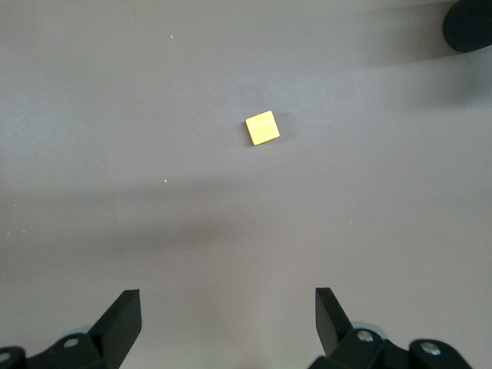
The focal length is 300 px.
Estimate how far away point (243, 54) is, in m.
0.56
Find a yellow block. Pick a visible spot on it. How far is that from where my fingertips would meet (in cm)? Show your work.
Where the fingertips would meet: at (228, 294), depth ≈ 16.4 cm
Yellow block: at (262, 126), depth ≈ 54.9 cm
Ahead = object depth - fingertip depth = 54.9 - 16.4 = 38.5 cm
Right of the fingertips ≈ 3.8 cm
Down from the fingertips ≈ -16.9 cm
Straight-line distance = √(ahead² + right² + down²) = √(38.5² + 3.8² + (-16.9)²) = 42.2 cm
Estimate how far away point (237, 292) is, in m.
0.65
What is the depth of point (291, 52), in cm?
56.5
